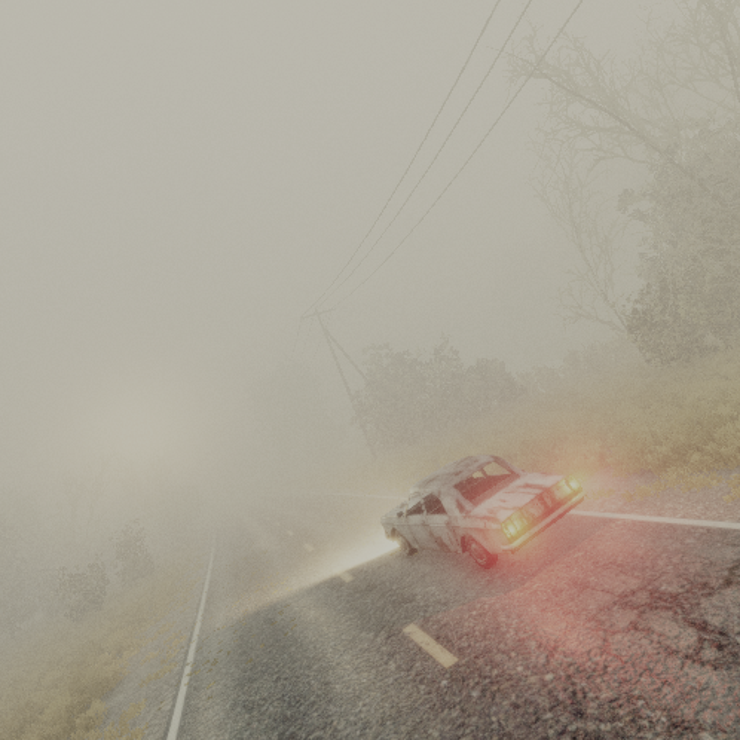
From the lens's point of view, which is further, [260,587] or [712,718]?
[260,587]

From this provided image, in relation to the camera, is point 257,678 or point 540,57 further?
point 540,57

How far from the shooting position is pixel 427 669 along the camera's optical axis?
578 centimetres

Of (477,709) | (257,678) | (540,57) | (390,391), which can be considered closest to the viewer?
(477,709)

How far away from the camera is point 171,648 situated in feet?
41.3

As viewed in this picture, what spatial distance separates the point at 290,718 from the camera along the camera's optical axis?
6.18 metres

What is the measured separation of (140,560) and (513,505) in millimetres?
28405

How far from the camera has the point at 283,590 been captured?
12054 millimetres

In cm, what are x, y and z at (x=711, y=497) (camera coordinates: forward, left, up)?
(734, -498, -185)

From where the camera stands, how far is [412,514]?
9.24 meters

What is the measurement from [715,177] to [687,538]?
14.5 meters

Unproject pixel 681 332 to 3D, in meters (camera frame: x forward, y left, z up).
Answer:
(16.08, -10.20, 1.28)

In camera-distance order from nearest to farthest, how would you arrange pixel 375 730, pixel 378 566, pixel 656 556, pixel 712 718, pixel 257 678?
1. pixel 712 718
2. pixel 375 730
3. pixel 656 556
4. pixel 257 678
5. pixel 378 566

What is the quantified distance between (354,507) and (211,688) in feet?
37.0

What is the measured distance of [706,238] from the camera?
15006 mm

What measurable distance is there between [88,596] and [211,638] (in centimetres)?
1801

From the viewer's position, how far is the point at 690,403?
36.0ft

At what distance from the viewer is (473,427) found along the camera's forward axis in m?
27.2

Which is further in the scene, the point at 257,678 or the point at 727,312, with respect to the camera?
the point at 727,312

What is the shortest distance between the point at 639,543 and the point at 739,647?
2.49 m

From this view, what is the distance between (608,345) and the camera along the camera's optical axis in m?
25.9

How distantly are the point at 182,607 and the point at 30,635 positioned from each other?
19.0m
